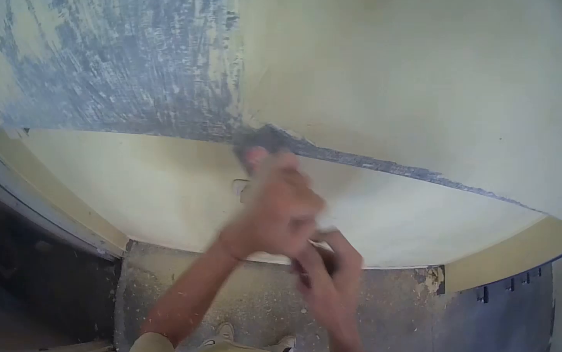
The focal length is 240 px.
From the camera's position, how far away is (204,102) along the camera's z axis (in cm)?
22.0

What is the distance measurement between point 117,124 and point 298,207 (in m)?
0.243

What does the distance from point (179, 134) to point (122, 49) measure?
0.128m

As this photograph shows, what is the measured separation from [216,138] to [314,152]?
0.118m

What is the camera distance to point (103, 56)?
0.513 ft

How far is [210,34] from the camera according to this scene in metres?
0.156

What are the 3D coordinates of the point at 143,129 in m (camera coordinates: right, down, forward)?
(-0.168, -0.059, 0.255)

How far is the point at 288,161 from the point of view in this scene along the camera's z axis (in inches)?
9.85

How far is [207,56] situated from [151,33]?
0.177 ft

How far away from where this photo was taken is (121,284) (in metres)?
1.152

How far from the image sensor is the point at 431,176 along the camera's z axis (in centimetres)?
30.8

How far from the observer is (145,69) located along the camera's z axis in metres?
0.179

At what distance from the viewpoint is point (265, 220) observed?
236 mm

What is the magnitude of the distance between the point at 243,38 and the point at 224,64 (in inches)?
1.23

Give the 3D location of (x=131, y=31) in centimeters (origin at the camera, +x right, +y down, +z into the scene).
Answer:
(-11.9, -12.2, 14.1)

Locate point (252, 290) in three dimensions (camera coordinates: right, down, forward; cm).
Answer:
(-16.2, 70.2, 133.5)

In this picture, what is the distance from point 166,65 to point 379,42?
0.185m

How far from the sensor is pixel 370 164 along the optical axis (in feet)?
0.970
